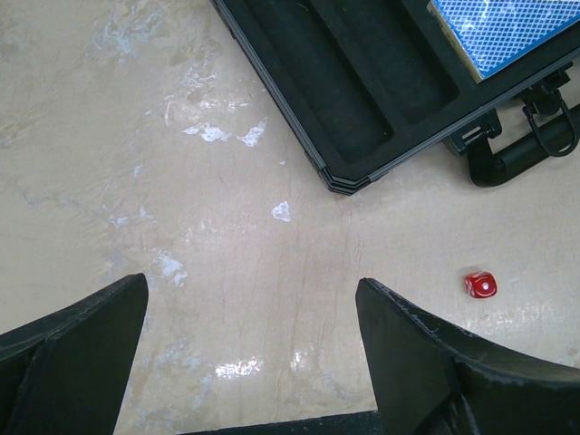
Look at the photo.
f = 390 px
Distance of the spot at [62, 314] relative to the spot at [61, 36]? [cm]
34.6cm
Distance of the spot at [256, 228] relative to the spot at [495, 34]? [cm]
22.3cm
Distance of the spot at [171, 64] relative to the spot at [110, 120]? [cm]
7.4cm
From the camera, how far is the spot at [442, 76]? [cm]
28.3cm
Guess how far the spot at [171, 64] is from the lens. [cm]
33.9cm
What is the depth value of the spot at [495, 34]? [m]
0.264m
